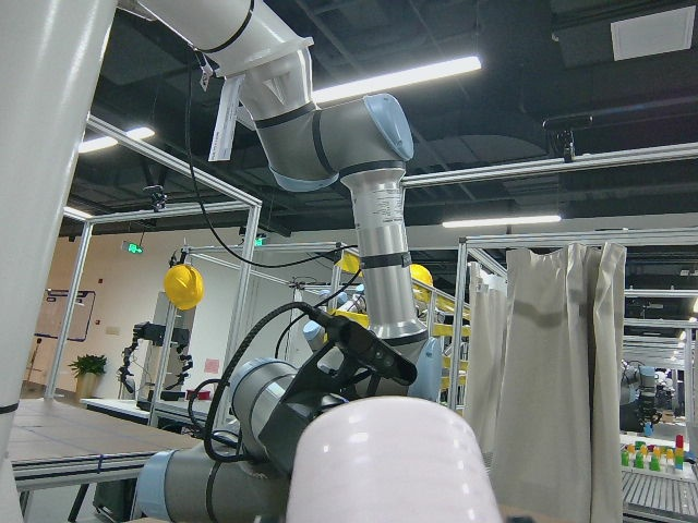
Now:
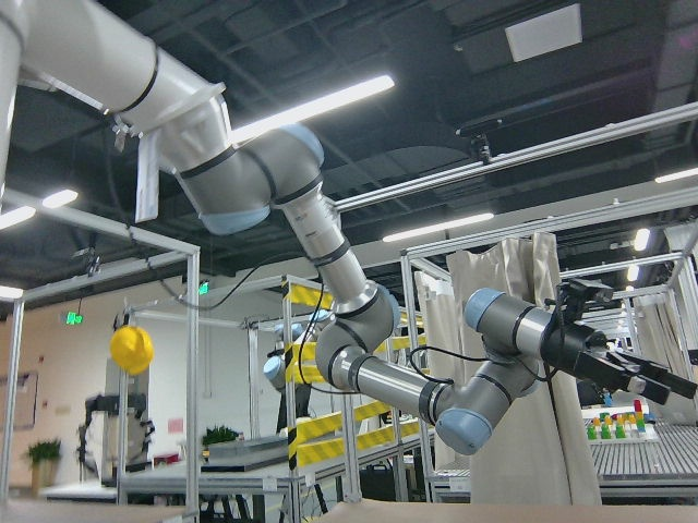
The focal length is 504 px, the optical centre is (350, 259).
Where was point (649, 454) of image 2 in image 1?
[682, 493]
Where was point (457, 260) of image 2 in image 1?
[517, 258]
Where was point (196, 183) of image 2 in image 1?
[271, 135]
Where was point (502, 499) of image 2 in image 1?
[517, 504]
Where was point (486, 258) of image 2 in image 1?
[549, 261]
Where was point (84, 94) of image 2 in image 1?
[177, 30]
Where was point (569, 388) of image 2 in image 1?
[611, 409]
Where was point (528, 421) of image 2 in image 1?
[560, 432]
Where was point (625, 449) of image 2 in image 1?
[657, 482]
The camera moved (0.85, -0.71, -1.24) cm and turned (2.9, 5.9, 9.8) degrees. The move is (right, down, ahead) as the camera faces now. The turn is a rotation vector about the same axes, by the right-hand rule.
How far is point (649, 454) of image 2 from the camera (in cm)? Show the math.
In image 1: (682, 493)
Lens distortion: small
With the camera's turn undone = (682, 493) rotated by (-2.9, -5.9, -9.8) degrees = (653, 455)
Shift in x = 653 - 649 = 4 px, too small to triangulate
Depth by eye ~ 198.7 cm
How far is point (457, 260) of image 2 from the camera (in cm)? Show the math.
In image 1: (517, 258)
Lens distortion: small
With the camera's turn undone = (517, 258) rotated by (-2.9, -5.9, -9.8) degrees = (461, 260)
Shift in x = 461 - 457 = 4 px, too small to triangulate
Depth by eye ~ 210.3 cm
